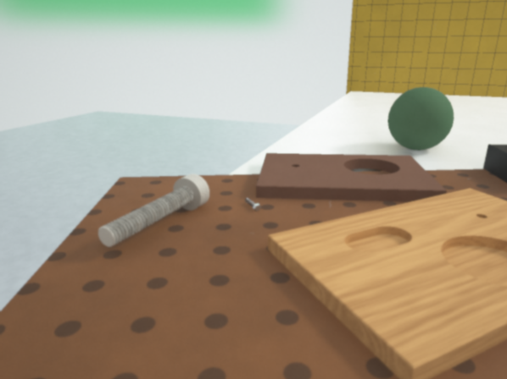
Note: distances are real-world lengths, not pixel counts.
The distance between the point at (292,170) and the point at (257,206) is 67 millimetres.
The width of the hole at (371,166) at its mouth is 46 millimetres.
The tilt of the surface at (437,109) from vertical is 26 deg.
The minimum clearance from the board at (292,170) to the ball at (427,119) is 45 millimetres.
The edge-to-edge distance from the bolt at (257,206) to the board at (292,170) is 11 millimetres.
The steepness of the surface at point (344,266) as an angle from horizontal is 0 deg.
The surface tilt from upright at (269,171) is 90 deg.
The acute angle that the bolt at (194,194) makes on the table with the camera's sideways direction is 62 deg.
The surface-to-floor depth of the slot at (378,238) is 5 millimetres.
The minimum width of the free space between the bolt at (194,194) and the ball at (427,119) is 231 millimetres.
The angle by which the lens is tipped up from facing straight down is 70 deg.
